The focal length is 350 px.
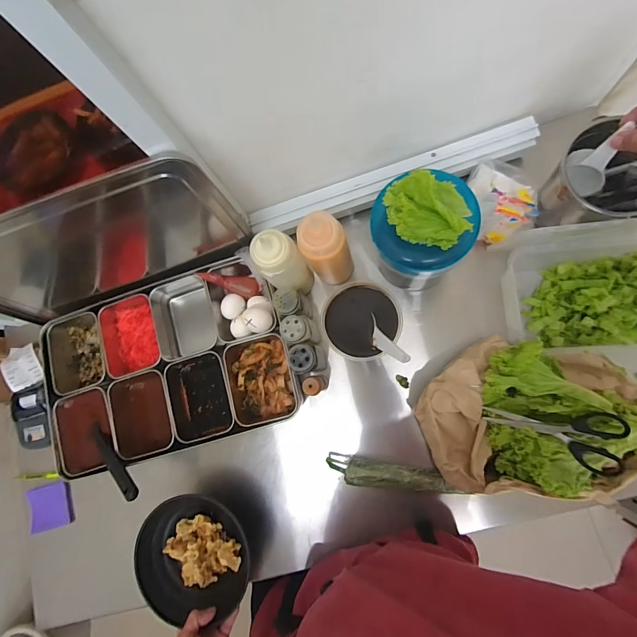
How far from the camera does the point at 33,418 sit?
632 millimetres

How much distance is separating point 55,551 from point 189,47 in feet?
2.708

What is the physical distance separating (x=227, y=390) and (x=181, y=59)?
0.433m

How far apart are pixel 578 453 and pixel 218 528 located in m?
0.527

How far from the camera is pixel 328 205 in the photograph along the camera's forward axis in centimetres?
58.5

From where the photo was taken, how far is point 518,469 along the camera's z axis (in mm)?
440

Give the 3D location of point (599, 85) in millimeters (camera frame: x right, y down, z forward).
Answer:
(456, -377, 564)

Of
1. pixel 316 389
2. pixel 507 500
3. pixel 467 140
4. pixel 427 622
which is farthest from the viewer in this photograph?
pixel 507 500

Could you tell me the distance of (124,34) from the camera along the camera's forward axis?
0.976 feet

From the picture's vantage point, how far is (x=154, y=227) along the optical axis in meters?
0.679

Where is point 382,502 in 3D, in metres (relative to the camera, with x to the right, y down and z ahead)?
(0.107, 0.306, 0.577)

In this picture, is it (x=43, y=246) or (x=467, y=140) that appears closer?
(x=467, y=140)

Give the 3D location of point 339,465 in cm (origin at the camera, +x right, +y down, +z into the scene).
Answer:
(3.5, 23.8, 56.1)

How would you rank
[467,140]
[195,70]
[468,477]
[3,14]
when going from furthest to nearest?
[467,140] → [468,477] → [195,70] → [3,14]

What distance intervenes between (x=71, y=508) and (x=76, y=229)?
0.534 m

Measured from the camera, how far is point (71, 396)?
2.053ft

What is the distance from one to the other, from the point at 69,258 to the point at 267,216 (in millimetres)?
438

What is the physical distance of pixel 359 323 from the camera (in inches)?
20.09

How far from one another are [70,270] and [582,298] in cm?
91.6

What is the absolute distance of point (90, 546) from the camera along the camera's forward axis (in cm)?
62.6

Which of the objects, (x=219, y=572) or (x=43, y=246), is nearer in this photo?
(x=219, y=572)

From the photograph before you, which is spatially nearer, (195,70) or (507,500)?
(195,70)

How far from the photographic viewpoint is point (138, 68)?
1.060 feet
